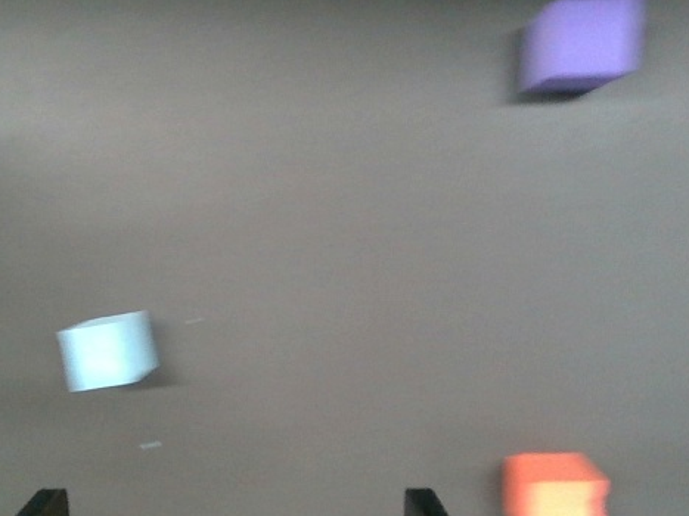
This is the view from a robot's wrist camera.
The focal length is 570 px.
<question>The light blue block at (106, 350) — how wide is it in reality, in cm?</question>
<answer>Best guess: 6.8 cm.</answer>
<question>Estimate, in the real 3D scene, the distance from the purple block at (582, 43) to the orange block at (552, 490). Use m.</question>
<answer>~0.386 m</answer>
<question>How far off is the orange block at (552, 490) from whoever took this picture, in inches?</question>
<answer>20.3 in or so.</answer>
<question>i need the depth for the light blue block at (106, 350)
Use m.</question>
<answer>I'd say 0.571 m.</answer>
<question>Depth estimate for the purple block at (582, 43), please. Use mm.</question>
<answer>Roughly 458 mm.</answer>
